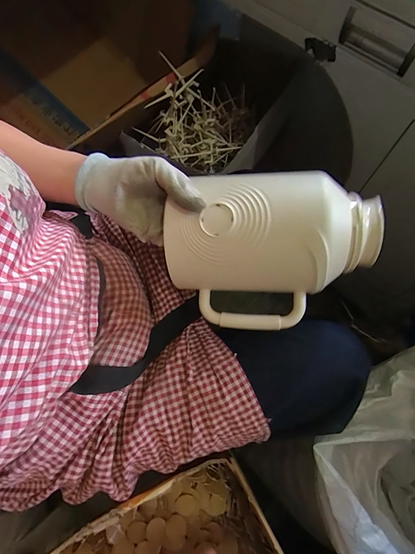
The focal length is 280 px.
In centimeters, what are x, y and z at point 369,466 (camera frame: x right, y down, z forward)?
(24.3, 28.4, 42.6)

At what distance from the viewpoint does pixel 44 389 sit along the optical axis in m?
0.22

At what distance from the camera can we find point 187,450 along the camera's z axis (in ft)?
1.14

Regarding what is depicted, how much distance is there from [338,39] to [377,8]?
64 mm

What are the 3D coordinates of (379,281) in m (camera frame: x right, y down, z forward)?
(0.407, 0.011, 0.669)

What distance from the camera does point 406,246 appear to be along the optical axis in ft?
1.81

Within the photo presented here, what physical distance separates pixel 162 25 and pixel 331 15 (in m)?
0.54

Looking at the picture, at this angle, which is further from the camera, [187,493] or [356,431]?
[187,493]

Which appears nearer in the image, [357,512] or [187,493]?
[357,512]

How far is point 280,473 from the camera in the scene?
603mm

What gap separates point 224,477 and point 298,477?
0.678 feet

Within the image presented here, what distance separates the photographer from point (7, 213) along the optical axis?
0.633 ft

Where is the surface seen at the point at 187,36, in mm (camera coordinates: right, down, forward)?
(-50, -612, 723)

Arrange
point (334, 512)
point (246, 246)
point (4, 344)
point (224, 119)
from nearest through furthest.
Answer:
point (4, 344)
point (246, 246)
point (334, 512)
point (224, 119)

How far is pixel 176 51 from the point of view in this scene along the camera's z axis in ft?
2.55

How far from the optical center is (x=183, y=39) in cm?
74.3

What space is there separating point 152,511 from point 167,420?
0.21 m

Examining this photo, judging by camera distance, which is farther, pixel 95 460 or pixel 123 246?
pixel 123 246

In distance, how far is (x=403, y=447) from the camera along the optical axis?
426 millimetres

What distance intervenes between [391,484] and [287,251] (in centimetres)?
46.6

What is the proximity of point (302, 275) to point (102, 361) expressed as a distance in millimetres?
240

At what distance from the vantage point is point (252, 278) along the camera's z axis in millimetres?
305

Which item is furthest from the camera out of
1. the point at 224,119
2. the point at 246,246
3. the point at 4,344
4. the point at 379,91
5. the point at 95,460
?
the point at 224,119
